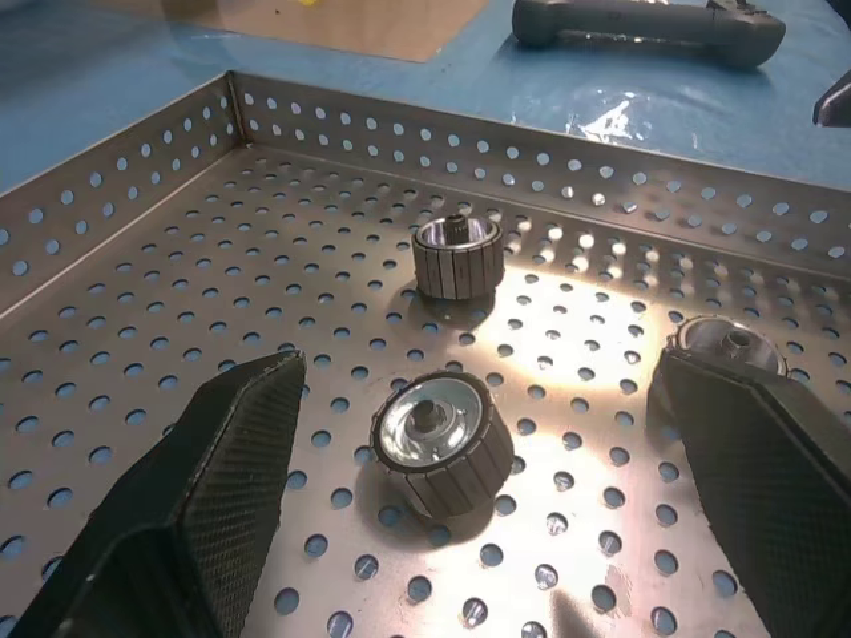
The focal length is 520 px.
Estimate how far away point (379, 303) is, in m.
0.202
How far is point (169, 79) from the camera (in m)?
0.342
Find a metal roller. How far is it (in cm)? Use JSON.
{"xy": [459, 265], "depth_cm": 18.8}
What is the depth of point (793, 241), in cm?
22.1
